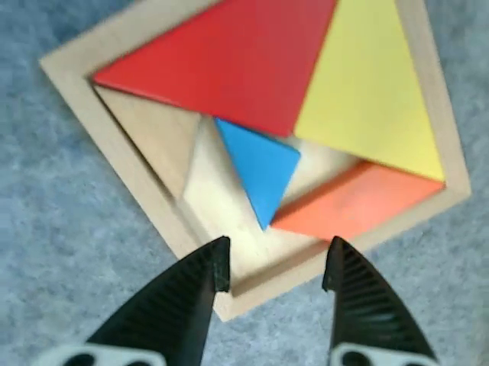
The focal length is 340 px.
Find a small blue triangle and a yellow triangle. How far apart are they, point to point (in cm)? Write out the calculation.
Small blue triangle: pixel (263, 171), depth ≈ 12.9 cm
Yellow triangle: pixel (367, 91), depth ≈ 12.4 cm
Offset across the image ≈ 4.6 cm
Depth offset = 12.9 - 12.4 = 0.5 cm
Straight-line distance = √(offset across the image² + depth offset²) = √(4.6² + 0.5²) = 4.6 cm
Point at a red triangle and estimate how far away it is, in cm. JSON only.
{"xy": [229, 61], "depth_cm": 11.3}
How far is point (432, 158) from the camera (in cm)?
13.7
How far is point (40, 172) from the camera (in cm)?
12.5
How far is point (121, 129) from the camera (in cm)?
11.9
